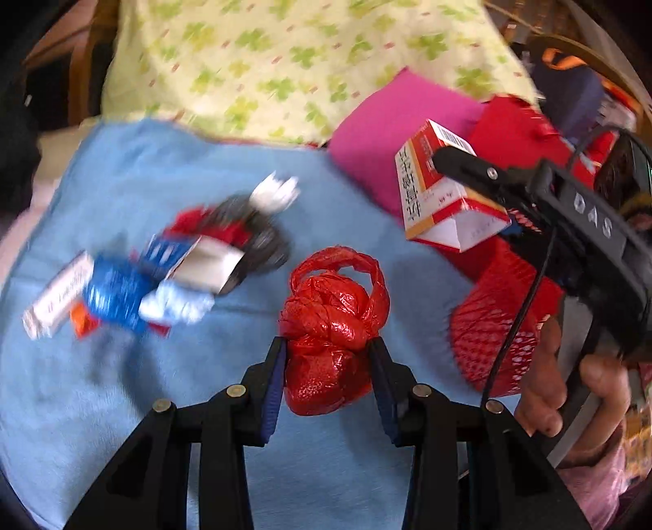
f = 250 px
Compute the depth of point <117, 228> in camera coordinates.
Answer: About 10 inches.
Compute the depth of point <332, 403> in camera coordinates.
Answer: About 4 inches.
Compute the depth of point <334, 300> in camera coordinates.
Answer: About 5 inches.
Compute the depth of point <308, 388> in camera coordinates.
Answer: About 4 inches.
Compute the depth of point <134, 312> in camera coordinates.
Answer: About 7 inches.
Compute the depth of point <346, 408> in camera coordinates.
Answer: About 8 inches.
